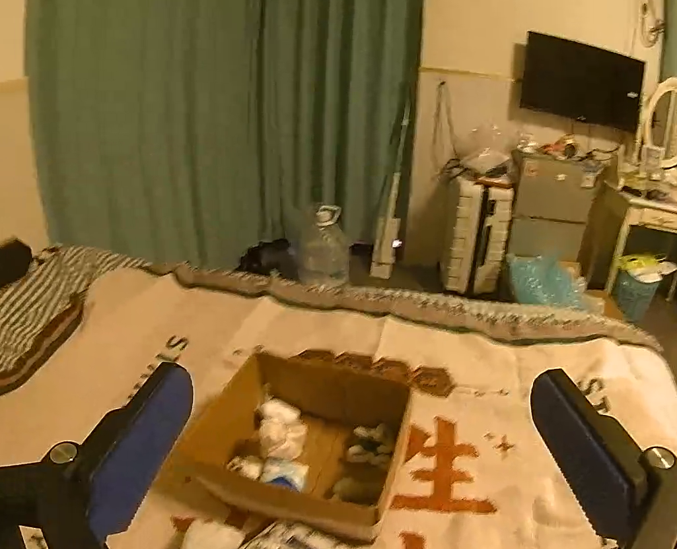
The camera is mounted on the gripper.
> From the camera's point of view, is the surface at (357, 161) or the surface at (597, 520) farther away?
surface at (357, 161)
> Please verify whether the lens is less than 3 ft from the open brown cardboard box at pixel (292, 444). Yes or no?
yes
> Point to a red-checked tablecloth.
can't see any red-checked tablecloth
